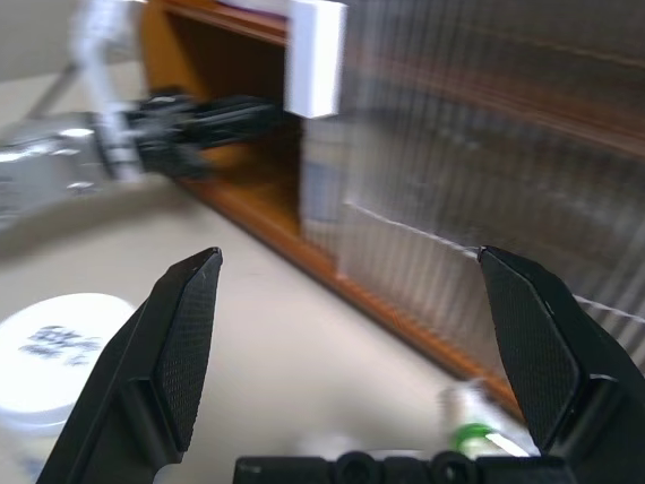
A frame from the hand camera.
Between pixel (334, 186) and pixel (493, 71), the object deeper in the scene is pixel (334, 186).
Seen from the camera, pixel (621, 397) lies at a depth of 0.067 m.
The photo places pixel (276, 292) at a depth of 0.318 m.
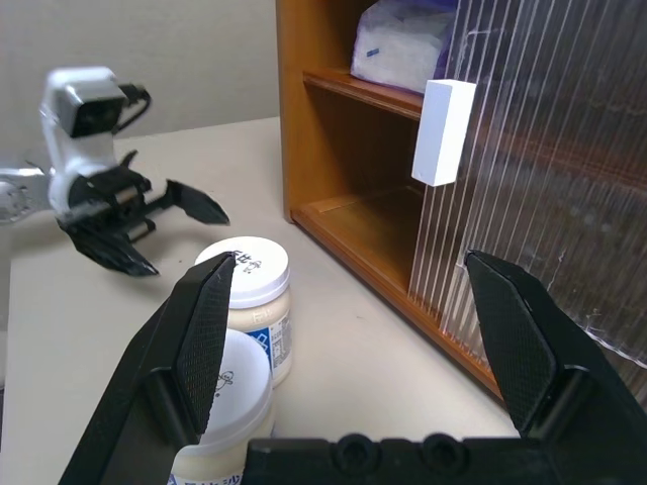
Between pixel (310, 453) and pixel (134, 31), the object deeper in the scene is pixel (134, 31).
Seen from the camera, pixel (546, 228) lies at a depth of 0.199 m.
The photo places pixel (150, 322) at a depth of 0.076 m.
